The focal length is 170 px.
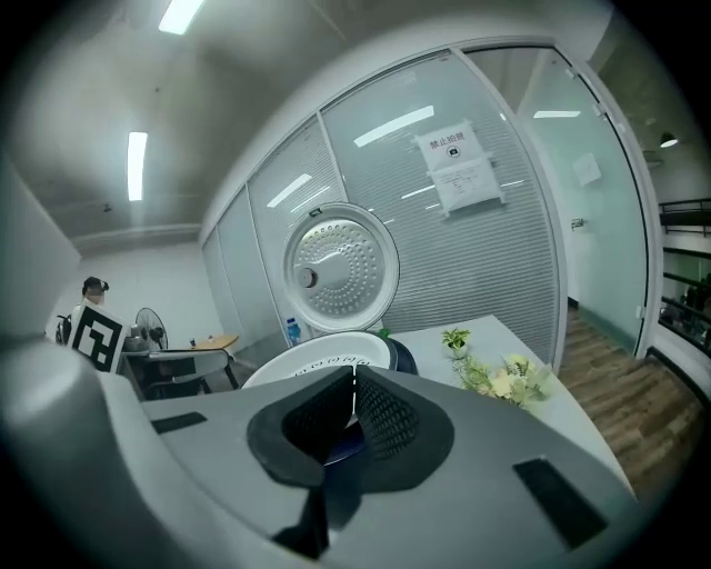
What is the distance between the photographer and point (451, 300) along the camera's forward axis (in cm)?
87.8

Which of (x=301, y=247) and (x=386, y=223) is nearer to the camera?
(x=301, y=247)

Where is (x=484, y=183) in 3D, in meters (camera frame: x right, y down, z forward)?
(0.679, -0.516, 0.660)

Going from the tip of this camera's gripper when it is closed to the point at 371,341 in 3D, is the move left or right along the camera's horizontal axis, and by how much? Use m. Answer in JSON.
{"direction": "right", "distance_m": 0.035}

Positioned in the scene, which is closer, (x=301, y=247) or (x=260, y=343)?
(x=301, y=247)

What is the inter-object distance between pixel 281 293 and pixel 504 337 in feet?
5.41

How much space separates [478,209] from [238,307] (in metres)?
2.85

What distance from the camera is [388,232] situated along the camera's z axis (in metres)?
0.29

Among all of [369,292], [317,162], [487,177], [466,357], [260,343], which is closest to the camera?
[369,292]

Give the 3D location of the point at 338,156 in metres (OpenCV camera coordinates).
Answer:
(-0.105, -0.891, 1.006)

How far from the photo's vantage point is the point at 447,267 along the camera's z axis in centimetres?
85.6

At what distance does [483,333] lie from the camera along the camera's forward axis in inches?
19.36

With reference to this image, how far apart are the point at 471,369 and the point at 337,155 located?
4.434 ft

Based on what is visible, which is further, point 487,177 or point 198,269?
point 198,269

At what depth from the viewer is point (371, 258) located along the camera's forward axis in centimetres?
32.2

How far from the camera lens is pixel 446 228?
32.16 inches

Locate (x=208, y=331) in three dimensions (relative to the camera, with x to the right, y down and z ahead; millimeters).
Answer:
(-2851, 942, 2638)

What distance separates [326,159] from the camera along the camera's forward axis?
3.460 feet

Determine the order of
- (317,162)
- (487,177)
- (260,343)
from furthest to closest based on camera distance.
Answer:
1. (260,343)
2. (317,162)
3. (487,177)

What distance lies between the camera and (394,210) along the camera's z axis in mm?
924

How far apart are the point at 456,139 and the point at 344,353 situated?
1138mm

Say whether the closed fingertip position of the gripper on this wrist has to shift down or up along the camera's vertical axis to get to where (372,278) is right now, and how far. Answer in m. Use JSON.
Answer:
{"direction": "up", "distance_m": 0.064}

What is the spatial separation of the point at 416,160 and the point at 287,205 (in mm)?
1058

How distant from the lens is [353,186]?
3.301 ft

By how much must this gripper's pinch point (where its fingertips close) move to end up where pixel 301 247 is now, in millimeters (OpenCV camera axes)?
(-112, -138, 267)

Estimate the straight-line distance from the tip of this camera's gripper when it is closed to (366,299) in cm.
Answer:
23.3

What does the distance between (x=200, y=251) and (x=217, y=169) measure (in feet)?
5.86
